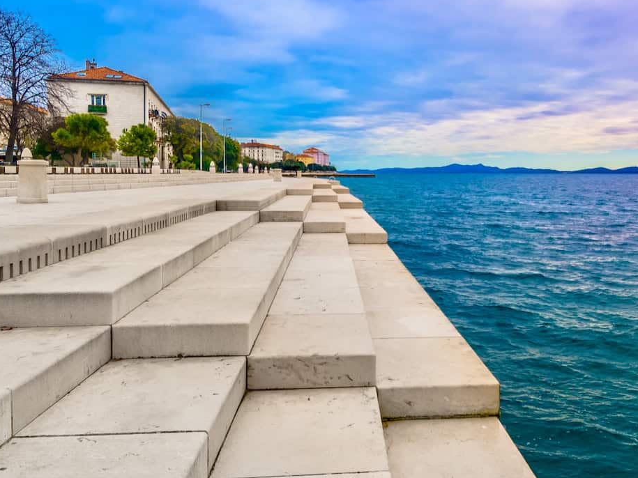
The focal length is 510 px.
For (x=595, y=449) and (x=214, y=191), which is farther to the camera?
(x=214, y=191)

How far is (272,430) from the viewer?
2876 millimetres

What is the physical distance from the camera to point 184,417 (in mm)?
2496

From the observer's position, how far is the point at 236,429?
2890 millimetres

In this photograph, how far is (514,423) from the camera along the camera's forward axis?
238 inches

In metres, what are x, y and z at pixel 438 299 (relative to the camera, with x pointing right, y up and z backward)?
(3.00, -1.53, -13.04)

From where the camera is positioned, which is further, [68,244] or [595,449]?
[595,449]

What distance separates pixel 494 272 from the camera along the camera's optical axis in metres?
17.1

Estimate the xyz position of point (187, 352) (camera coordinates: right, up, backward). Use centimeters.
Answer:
(-86, -73, -329)

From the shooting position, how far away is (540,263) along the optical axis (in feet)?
62.8

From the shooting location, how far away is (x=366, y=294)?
6353 millimetres

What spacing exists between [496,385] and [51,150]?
62622mm

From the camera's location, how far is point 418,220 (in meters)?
37.4

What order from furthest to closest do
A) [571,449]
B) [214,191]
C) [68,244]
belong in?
[214,191]
[571,449]
[68,244]

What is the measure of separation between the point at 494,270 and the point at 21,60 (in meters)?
36.5

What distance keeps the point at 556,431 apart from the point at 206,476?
16.1 feet

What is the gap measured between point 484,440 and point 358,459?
48.1 inches

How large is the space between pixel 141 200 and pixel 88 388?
9.37 meters

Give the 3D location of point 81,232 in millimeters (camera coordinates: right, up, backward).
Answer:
(-2341, 65, -4928)

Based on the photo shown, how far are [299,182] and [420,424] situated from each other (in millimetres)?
30569

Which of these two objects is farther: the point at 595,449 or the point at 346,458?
the point at 595,449

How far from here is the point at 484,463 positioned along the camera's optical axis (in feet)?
10.4

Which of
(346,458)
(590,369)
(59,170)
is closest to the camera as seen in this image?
(346,458)
